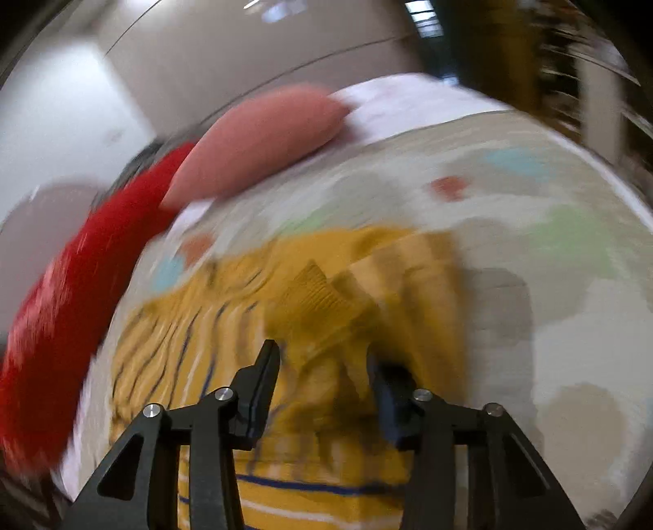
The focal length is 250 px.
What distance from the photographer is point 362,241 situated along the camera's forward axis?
0.658ft

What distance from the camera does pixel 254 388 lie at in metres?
0.081

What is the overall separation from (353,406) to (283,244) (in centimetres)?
17.6

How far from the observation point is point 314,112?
32.7 cm

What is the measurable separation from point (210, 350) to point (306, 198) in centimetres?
21.9

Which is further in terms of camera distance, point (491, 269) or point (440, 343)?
point (491, 269)

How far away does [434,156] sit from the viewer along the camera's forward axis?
26.5 centimetres

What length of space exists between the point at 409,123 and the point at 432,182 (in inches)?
8.99

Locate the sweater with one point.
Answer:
(327,481)

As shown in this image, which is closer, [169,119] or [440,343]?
[440,343]

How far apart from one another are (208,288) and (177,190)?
276mm

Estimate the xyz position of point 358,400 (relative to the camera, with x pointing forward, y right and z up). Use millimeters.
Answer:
(117, 19, -61)

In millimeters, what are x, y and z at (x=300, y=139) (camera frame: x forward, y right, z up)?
(365, -36, 233)

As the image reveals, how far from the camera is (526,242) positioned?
147mm

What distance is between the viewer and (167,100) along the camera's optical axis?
52.26 inches

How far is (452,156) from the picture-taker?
250 millimetres

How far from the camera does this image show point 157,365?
0.231 meters

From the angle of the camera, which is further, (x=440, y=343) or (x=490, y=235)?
(x=490, y=235)
